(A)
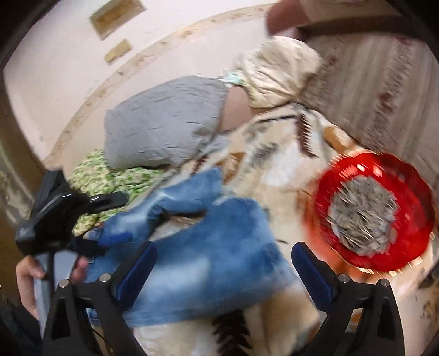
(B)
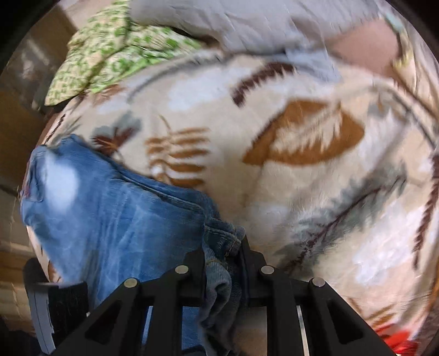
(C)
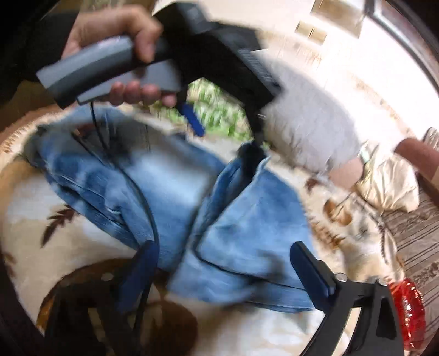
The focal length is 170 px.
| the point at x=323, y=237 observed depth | 25 cm |
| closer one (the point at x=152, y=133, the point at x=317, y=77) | The point at x=152, y=133 |
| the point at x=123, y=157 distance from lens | 19 cm |
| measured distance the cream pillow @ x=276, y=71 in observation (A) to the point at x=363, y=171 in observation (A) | 51 cm |
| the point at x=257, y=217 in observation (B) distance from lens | 14 cm |
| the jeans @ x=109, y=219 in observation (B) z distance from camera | 16 cm |
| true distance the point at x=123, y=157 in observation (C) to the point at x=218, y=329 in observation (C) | 22 cm |
